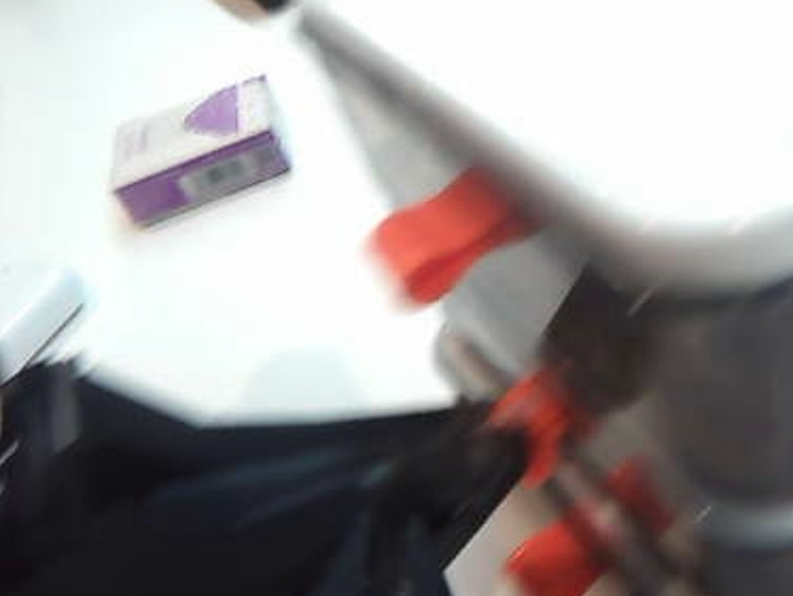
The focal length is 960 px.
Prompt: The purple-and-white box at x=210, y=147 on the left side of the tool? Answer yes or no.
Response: yes

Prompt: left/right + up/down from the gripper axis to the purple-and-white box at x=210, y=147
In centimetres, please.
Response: left by 12, then down by 13

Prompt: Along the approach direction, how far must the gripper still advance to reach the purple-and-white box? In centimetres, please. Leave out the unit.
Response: 30

